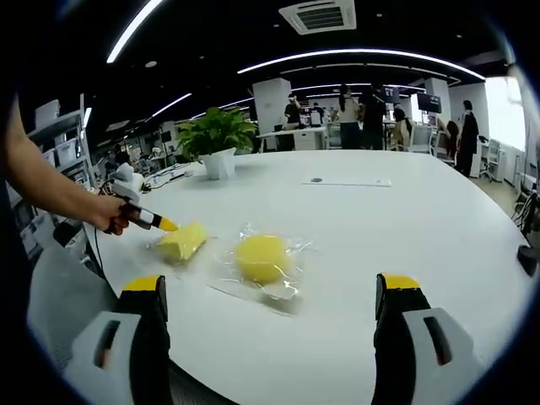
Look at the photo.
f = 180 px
How far back from the lens is the flatter yellow block located at 182,243, in cm?
29.4
how far is the white worktop located at 405,219 from the flatter yellow block located at 182,243 in real life
I need it in cm.
45.9
the white worktop located at 405,219 or point 167,140 nearer to camera
white worktop located at 405,219
Camera distance of the round yellow sample located at 262,256, in cm?
24.1
How far from the camera would you say point 256,247 is, in cm?
26.1
Which of point 310,219 and point 186,188 is at the front, depth-wise?
point 310,219
What's the length of the vector from the round yellow sample located at 262,256 to point 310,219, in cm?
17.5
Which is nearer in depth, point 187,202 or point 290,231?
point 290,231
